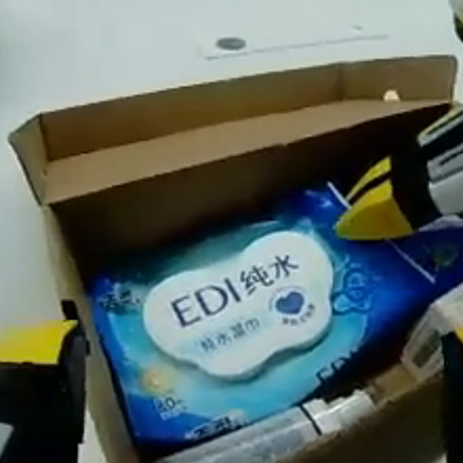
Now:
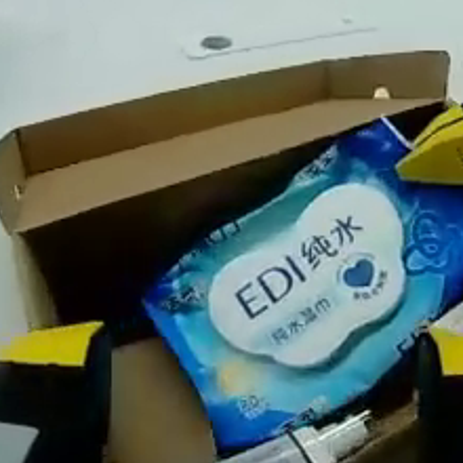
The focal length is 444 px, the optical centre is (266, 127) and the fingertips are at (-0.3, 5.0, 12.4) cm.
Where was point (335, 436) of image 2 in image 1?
[344, 409]
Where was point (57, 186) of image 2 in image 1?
[78, 169]
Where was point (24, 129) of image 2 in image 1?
[45, 115]
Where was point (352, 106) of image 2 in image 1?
[364, 106]
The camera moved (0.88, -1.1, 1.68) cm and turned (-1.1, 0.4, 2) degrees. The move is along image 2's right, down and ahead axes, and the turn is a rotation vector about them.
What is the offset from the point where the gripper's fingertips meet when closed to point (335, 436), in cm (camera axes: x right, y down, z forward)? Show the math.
Match in image 1: (344, 409)
Lens distortion: too large to triangulate
Estimated depth: about 16.9 cm
Right of the camera: about 3.2 cm
Down from the camera: about 14.4 cm
Offset = (right, down, depth) - fingertips = (3.2, 14.4, 16.9) - (-0.3, 5.0, 12.4) = (3.5, 9.4, 4.5) cm
Is that point where the fingertips would close? no
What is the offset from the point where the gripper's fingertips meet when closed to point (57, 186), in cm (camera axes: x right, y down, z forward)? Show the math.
Match in image 1: (78, 169)
Lens distortion: too large to triangulate
Estimated depth: about 26.5 cm
Right of the camera: about -13.6 cm
Down from the camera: about 3.8 cm
Offset = (right, down, depth) - fingertips = (-13.6, 3.8, 26.5) - (-0.3, 5.0, 12.4) = (-13.3, -1.2, 14.1) cm
Is that point where the fingertips would close? no
